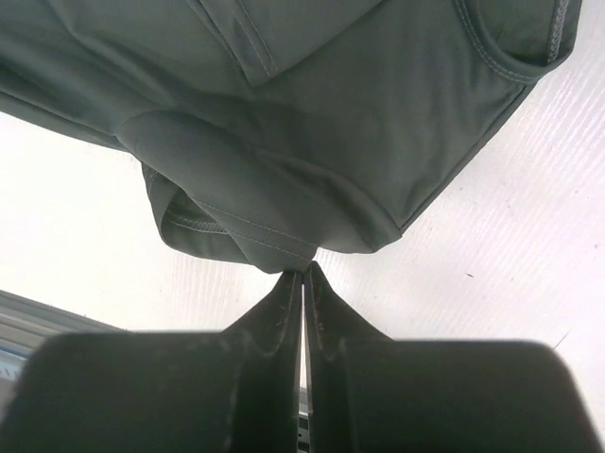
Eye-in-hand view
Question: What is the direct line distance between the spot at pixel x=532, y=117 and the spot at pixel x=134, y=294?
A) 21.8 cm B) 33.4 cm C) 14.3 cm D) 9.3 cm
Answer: B

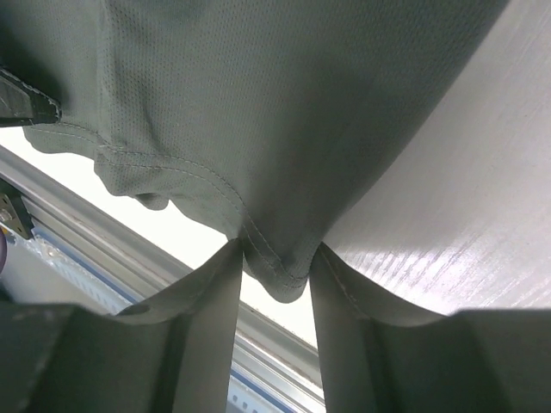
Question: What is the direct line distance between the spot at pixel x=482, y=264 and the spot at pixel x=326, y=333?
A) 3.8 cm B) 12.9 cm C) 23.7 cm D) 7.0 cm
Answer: D

